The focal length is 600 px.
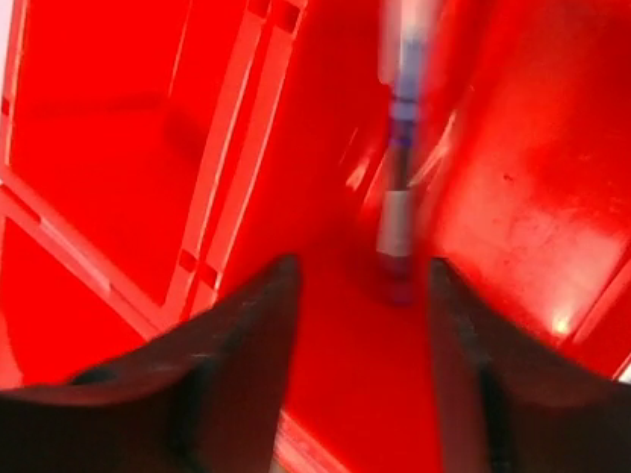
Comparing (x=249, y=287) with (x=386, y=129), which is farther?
(x=386, y=129)

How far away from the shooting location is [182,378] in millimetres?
78

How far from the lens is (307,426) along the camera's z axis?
0.194 metres

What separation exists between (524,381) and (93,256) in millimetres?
199

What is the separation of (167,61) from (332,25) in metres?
0.136

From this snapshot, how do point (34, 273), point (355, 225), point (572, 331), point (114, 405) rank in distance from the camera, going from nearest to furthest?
point (114, 405)
point (572, 331)
point (355, 225)
point (34, 273)

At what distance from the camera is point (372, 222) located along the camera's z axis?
0.244 meters

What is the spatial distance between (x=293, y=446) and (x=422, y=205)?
9.9 cm

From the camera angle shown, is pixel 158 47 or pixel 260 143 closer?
pixel 260 143

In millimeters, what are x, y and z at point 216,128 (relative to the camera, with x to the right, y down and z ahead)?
(-29, -33, 181)

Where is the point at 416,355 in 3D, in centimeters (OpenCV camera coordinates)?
(3.8, 4.5, 22.6)

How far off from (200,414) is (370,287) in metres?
0.175

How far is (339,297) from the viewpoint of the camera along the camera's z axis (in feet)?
0.779

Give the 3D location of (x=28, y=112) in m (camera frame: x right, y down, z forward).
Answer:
(-0.115, -0.050, 0.250)

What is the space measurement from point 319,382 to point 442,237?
0.236ft

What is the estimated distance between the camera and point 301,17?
0.510 ft

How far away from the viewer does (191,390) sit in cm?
7.5

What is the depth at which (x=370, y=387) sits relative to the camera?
0.209 meters

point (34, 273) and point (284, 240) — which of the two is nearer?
point (284, 240)

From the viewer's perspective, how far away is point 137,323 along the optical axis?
9.12 inches

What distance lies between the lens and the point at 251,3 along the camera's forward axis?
0.528ft

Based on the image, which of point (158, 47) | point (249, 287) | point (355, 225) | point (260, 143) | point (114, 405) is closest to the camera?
point (114, 405)

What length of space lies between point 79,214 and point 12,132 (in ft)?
0.141
